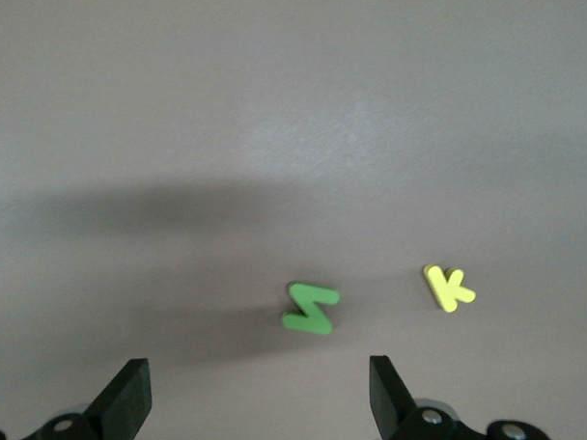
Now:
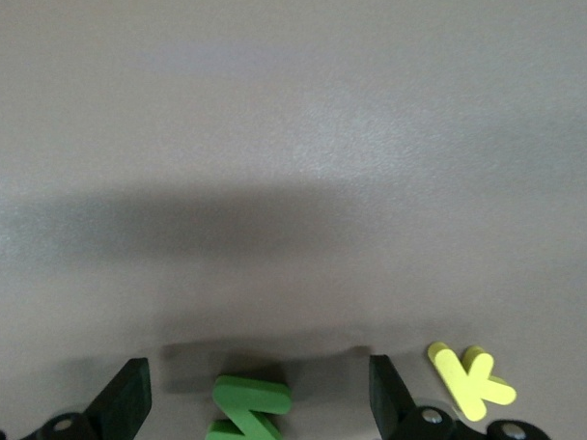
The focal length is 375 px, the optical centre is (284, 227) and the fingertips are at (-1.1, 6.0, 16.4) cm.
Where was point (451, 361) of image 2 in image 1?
[437, 274]
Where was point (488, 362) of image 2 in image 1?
[460, 275]
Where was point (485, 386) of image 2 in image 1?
[457, 290]
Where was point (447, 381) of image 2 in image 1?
[434, 287]
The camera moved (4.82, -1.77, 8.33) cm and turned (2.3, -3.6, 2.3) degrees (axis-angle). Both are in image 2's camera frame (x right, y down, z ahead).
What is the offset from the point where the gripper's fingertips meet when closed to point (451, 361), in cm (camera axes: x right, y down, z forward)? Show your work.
Same point in image 1: (437, 274)
Lens distortion: small
Without the rotation = (437, 274) rotated by (-2.3, 3.6, -2.3) degrees = (468, 284)
Shift in y = 284 − 361 = -77 px
Pixels from centre = 284 − 227 = 57 px
Depth = (focal length × move down − pixels from centre × move ahead) ÷ shift = (375 × (-1.77) − 57 × 8.33) ÷ (-77) = (-663.75 − 474.81) ÷ (-77) = -1138.56 ÷ (-77) = 14.8 cm
Right of the camera = (x − centre x) × depth ÷ focal length = (451 − 284) × 14.8 ÷ 375 = 6.6 cm
Down from the camera = (y − centre y) × depth ÷ focal length = (361 − 227) × 14.8 ÷ 375 = 5.3 cm
From the fingertips = (right, down, depth) − fingertips = (6.6, 5.3, 14.8) − (-1.1, 6.0, 16.4) = (7.7, -0.7, -1.6) cm
Would closing now pinch that exact spot? no
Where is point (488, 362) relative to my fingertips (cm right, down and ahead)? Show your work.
Same point in image 1: (460, 275)
Lens distortion: small
Without the rotation = (460, 275) rotated by (-2.3, 3.6, -2.3) degrees = (493, 284)
Shift in y = 284 − 362 = -78 px
Pixels from centre = 284 − 227 = 57 px
Depth = (focal length × move down − pixels from centre × move ahead) ÷ shift = (375 × (-1.77) − 57 × 8.33) ÷ (-78) = (-663.75 − 474.81) ÷ (-78) = -1138.56 ÷ (-78) = 14.6 cm
Right of the camera = (x − centre x) × depth ÷ focal length = (488 − 284) × 14.6 ÷ 375 = 7.9 cm
Down from the camera = (y − centre y) × depth ÷ focal length = (362 − 227) × 14.6 ÷ 375 = 5.3 cm
From the fingertips = (right, down, depth) − fingertips = (7.9, 5.3, 14.6) − (-1.1, 6.0, 16.4) = (9.0, -0.7, -1.8) cm
Would closing now pinch that exact spot? no
